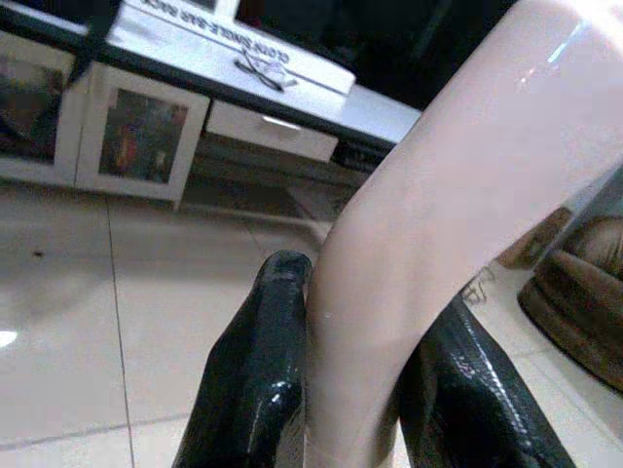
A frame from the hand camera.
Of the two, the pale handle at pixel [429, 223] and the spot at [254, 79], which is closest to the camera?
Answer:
The pale handle at pixel [429, 223] is nearer the lens.
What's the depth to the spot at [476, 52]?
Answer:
Around 2.4 in.
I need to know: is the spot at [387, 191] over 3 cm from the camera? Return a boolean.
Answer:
True
